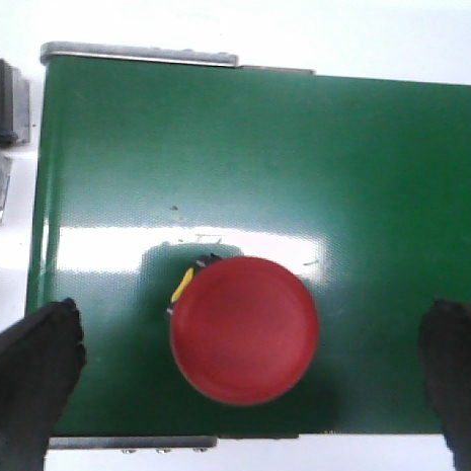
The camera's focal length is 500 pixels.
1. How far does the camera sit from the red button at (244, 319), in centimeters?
It's 14.3 centimeters away.
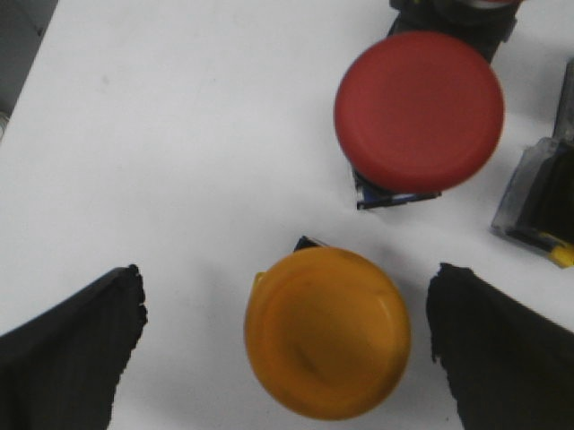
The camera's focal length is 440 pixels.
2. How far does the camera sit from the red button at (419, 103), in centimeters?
It's 10.1 centimeters away.
